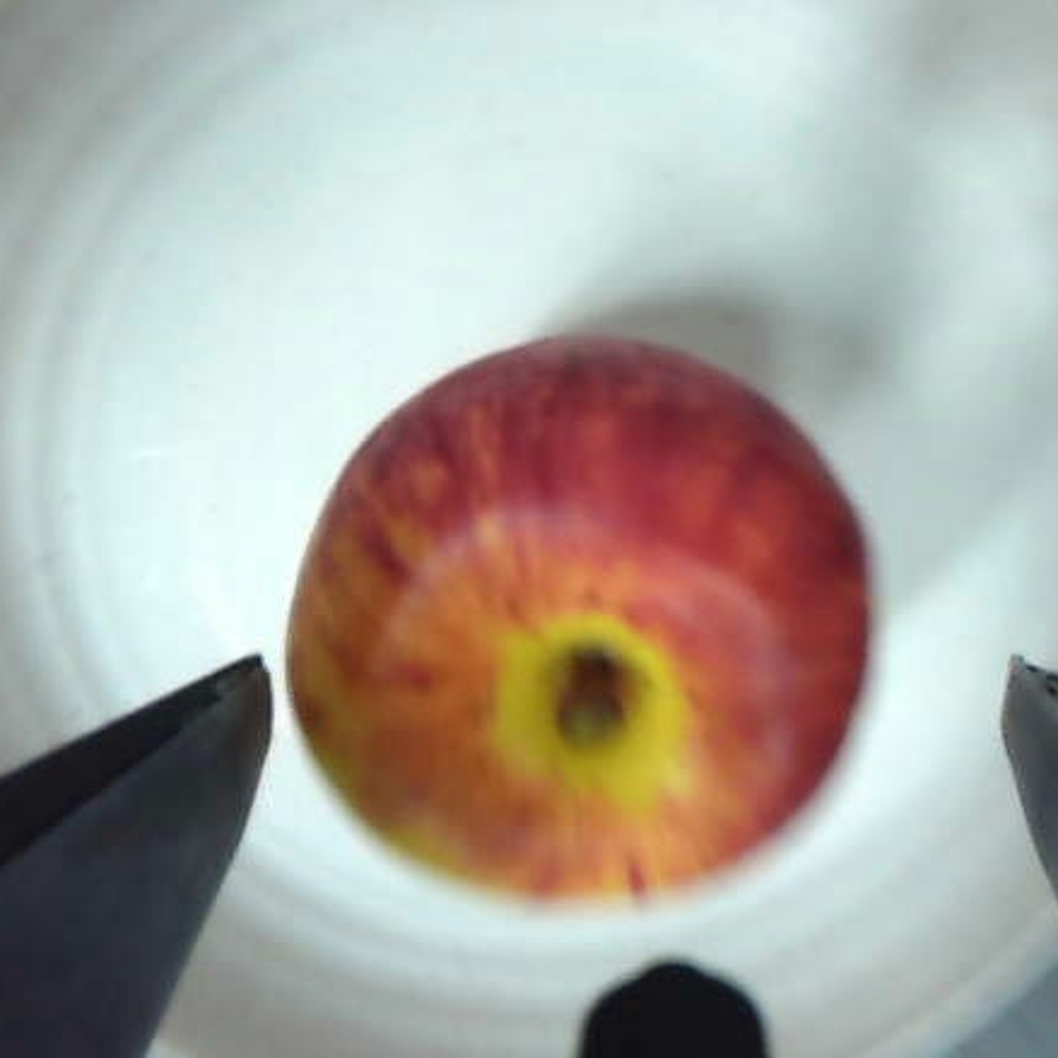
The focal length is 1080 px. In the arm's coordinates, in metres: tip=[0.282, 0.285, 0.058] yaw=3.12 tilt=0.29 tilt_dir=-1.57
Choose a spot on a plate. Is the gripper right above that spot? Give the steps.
Plate: at (594, 119)
Going straight down, the gripper lands at: (659, 686)
Offset right in the picture ≈ -0.012 m
Offset up in the picture ≈ 0.078 m
Picture right, in the arm's axes = (cos(yaw), sin(yaw)) = (cos(3.12), sin(3.12)) = (-1.000, 0.022)
Picture up, in the arm's axes = (-sin(yaw), cos(yaw)) = (-0.022, -1.000)
Move = offset right × picture right + offset up × picture up = -0.012 × (-1.000, 0.022) + 0.078 × (-0.022, -1.000) = (0.010, -0.078) m
Goal = tip + move = (0.282, 0.285) + (0.010, -0.078) = (0.292, 0.207) m
Length of the move = √(0.010² + (-0.078)²) = 0.079 m
Lined up (within 0.02 m)? 0.079 ≥ 0.02, so no
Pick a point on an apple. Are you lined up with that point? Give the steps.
Apple: at (584, 615)
Going straight down, the gripper lands at: (659, 686)
Offset right in the picture ≈ -0.008 m
Offset up in the picture ≈ 0.013 m
Picture right, in the arm's axes = (cos(yaw), sin(yaw)) = (cos(3.12), sin(3.12)) = (-1.000, 0.022)
Picture up, in the arm's axes = (-sin(yaw), cos(yaw)) = (-0.022, -1.000)
Move = offset right × picture right + offset up × picture up = -0.008 × (-1.000, 0.022) + 0.013 × (-0.022, -1.000) = (0.008, -0.013) m
Goal = tip + move = (0.282, 0.285) + (0.008, -0.013) = (0.290, 0.272) m
Length of the move = √(0.008² + (-0.013)²) = 0.015 m
Lined up (within 0.02 m)? 0.015 < 0.02, so yes
